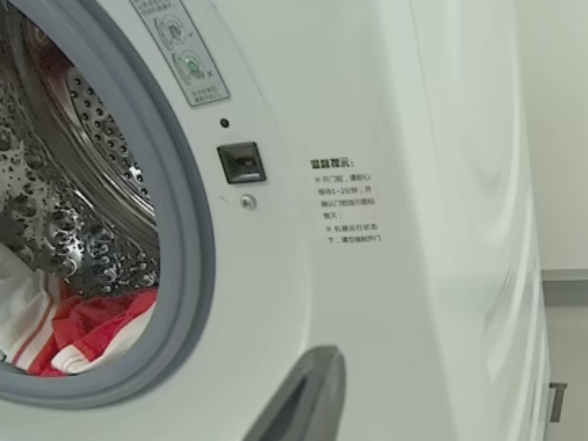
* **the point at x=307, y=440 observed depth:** 8.2 cm.
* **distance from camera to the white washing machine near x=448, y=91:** 36.0 cm.
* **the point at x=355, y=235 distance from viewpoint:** 32.4 cm.
